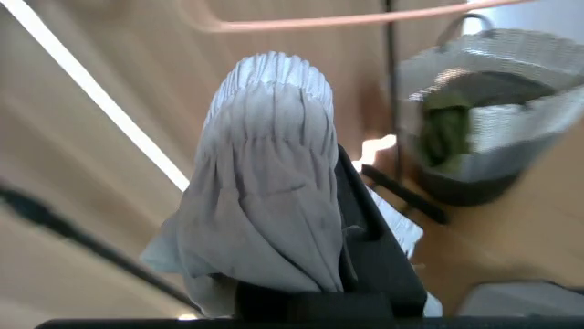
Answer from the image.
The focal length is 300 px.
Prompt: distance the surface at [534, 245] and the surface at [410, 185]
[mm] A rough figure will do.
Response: 422 mm

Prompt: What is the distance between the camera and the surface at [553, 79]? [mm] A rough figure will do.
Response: 833 mm

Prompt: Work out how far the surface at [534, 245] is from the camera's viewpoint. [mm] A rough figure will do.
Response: 893 mm

